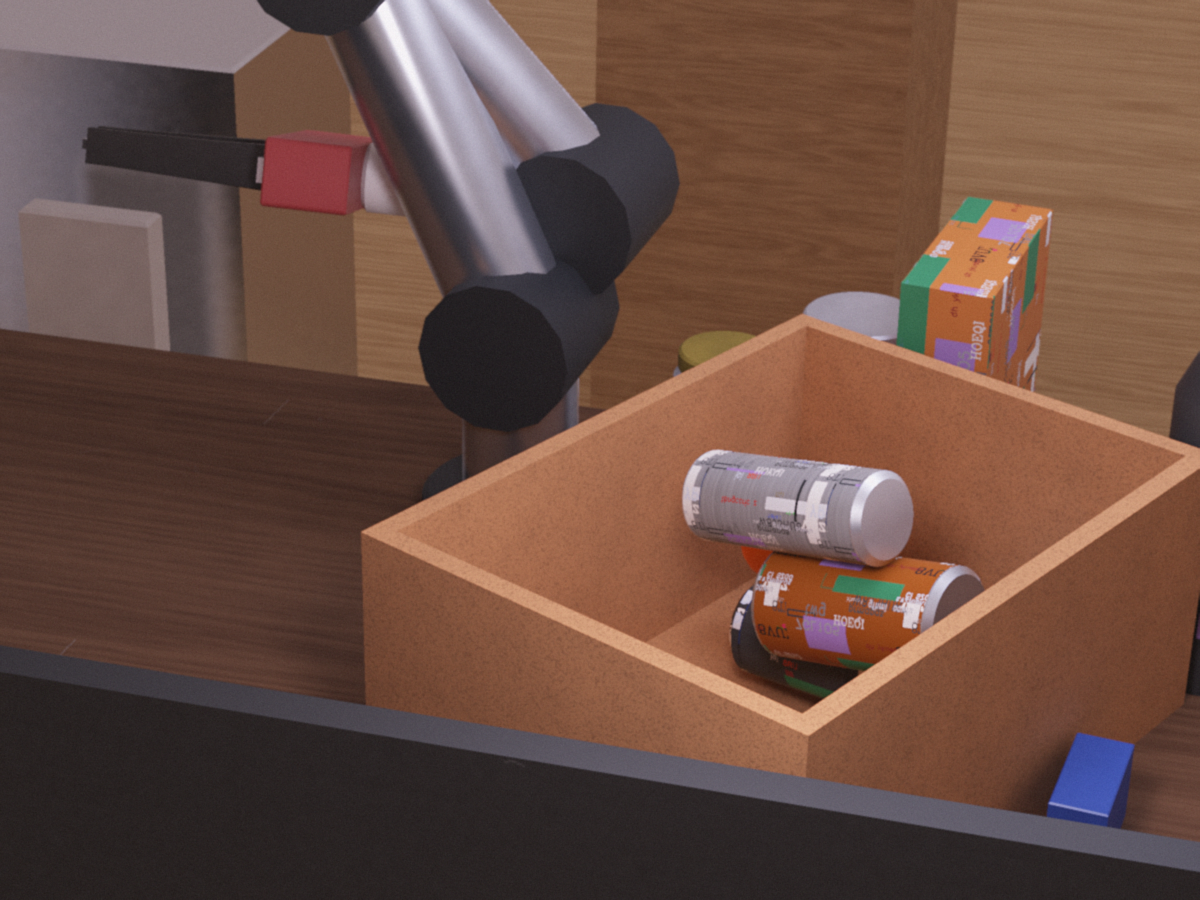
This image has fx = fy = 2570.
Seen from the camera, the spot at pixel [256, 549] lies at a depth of 1.72 meters.
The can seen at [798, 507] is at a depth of 1.41 meters.
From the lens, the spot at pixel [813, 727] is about 1.22 meters away.
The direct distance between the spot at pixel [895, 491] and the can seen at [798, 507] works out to 0.05 meters.
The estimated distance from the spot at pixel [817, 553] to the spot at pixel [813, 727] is 0.21 meters.
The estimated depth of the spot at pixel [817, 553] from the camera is 1.42 meters.
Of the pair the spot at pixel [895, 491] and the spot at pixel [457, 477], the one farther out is the spot at pixel [457, 477].
